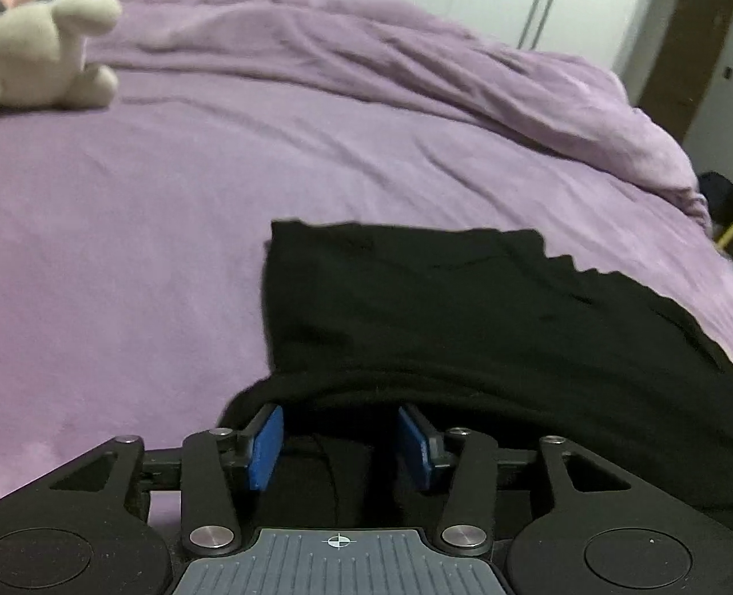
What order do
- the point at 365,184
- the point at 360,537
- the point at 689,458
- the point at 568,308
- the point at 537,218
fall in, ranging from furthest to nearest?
the point at 537,218, the point at 365,184, the point at 568,308, the point at 689,458, the point at 360,537

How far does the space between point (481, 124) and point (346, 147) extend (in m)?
0.351

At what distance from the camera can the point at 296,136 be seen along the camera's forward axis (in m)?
0.429

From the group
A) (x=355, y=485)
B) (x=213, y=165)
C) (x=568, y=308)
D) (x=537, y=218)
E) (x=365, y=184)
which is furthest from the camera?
(x=537, y=218)

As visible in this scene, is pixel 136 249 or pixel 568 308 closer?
pixel 136 249

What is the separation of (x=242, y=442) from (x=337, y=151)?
37.6 cm

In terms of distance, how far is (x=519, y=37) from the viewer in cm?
164.6

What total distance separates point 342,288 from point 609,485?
166 millimetres

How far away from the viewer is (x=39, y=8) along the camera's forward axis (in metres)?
0.285

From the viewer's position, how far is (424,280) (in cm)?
26.2

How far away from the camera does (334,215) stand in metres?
0.323

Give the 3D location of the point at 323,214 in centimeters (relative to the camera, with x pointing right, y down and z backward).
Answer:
(-3.2, -6.4, -32.2)

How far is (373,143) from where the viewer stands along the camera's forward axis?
0.470m

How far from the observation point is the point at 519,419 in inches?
6.42

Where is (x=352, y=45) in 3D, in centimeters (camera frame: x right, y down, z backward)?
(-1.7, -41.6, -61.7)

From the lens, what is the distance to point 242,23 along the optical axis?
1.885ft

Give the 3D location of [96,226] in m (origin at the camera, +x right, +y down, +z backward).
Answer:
(-0.176, -0.048, -0.239)

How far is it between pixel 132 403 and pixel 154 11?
739 mm

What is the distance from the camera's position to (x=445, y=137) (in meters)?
0.563

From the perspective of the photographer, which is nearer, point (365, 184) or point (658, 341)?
point (658, 341)

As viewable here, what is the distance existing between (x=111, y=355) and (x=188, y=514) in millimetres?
144

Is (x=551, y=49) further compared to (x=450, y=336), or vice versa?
(x=551, y=49)

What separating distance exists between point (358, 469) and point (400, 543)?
0.087 metres
